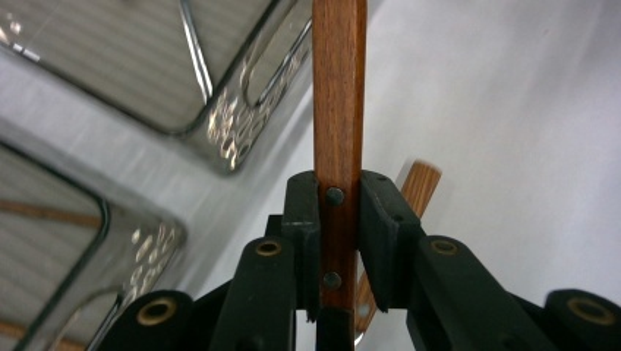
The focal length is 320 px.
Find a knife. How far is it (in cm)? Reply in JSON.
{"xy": [337, 110], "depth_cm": 8.2}
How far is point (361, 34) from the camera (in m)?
0.080
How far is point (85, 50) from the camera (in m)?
0.204
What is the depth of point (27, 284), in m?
0.172
